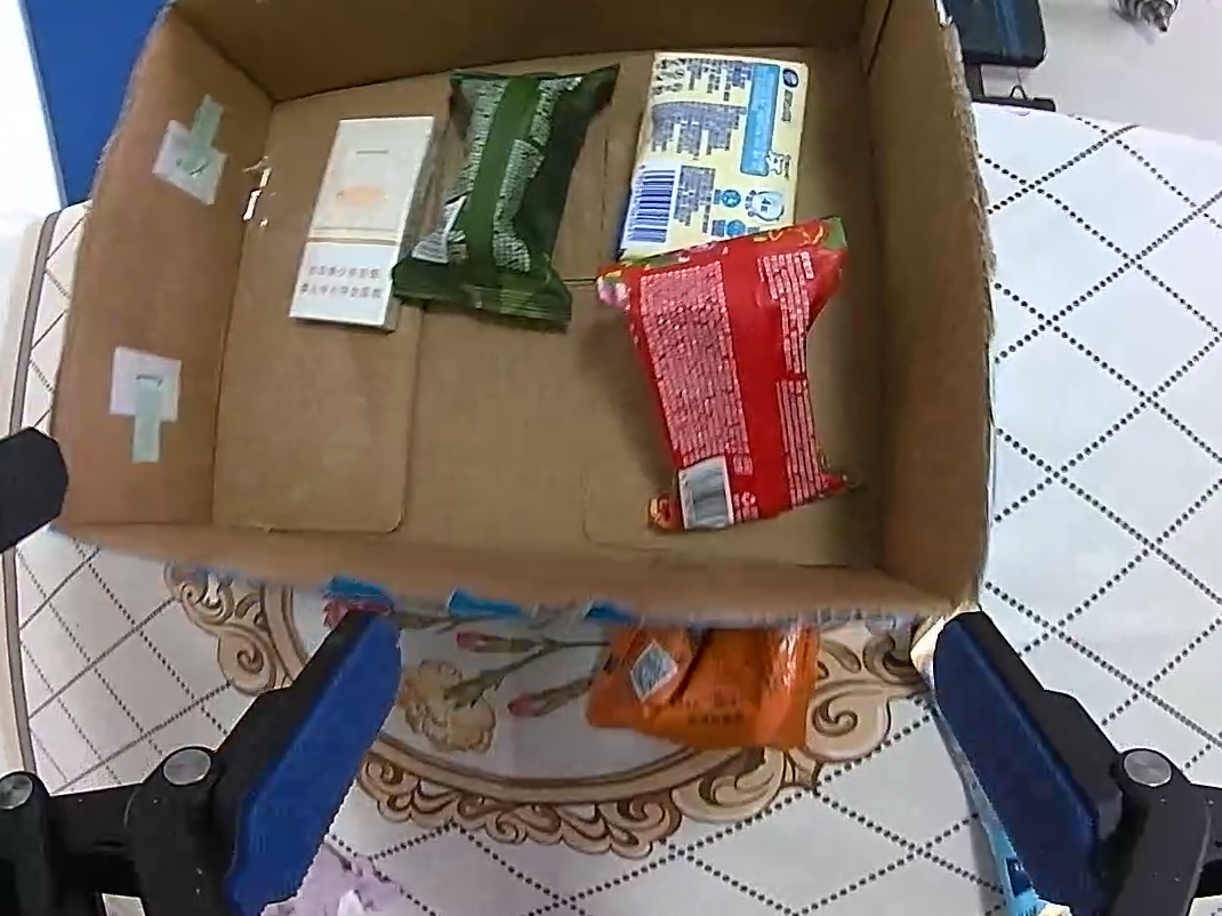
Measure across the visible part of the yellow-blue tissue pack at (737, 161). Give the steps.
Physical size ≈ 5.9 cm
Endpoints: (636, 154), (797, 166)
Apparent size = sqrt((797 - 636)^2 + (166 - 154)^2) = 161 px
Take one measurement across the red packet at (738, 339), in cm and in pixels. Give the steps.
Physical size ≈ 9.6 cm
Endpoints: (716, 240), (779, 515)
Apparent size = sqrt((779 - 716)^2 + (515 - 240)^2) = 282 px
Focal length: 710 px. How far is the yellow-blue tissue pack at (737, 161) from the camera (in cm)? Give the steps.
Depth = focal length * physical size / apparent size = 710 * 5.9 / 161 = 26.0 cm
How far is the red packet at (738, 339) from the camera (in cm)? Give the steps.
Depth = focal length * physical size / apparent size = 710 * 9.6 / 282 = 24.2 cm
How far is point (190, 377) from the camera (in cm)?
28.4
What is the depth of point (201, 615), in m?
0.30
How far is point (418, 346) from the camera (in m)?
0.30
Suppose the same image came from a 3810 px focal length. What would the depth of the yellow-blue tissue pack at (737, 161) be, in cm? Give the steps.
Depth = focal length * physical size / apparent size = 3810 * 5.9 / 161 = 139.6 cm
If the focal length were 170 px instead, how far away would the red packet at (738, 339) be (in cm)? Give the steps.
Depth = focal length * physical size / apparent size = 170 * 9.6 / 282 = 5.8 cm
